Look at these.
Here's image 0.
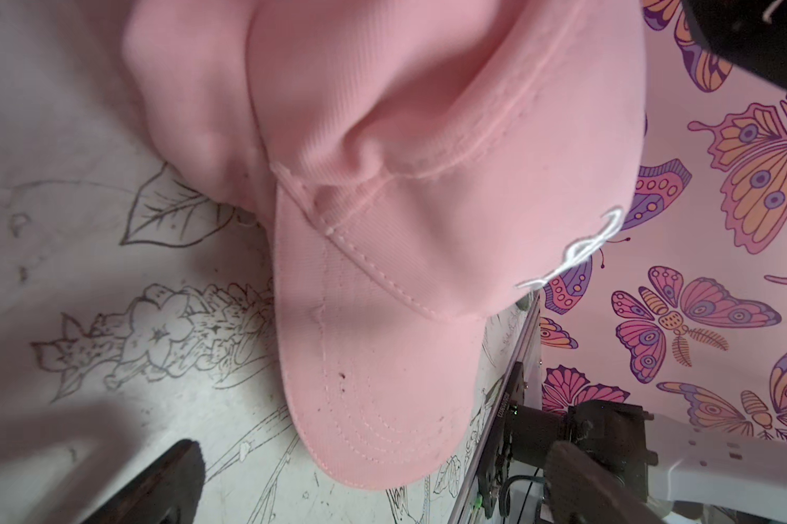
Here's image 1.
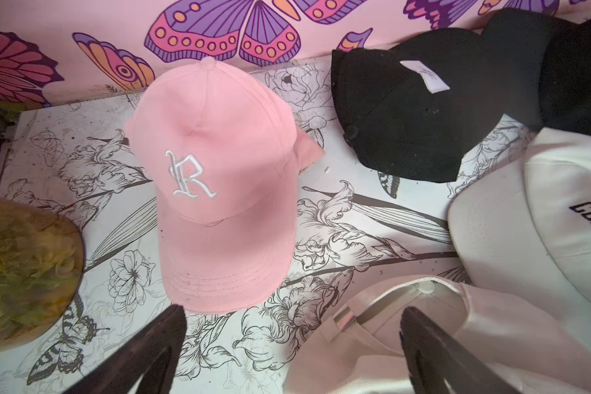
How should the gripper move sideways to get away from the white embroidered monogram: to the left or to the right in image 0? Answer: left
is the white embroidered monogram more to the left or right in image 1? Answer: left
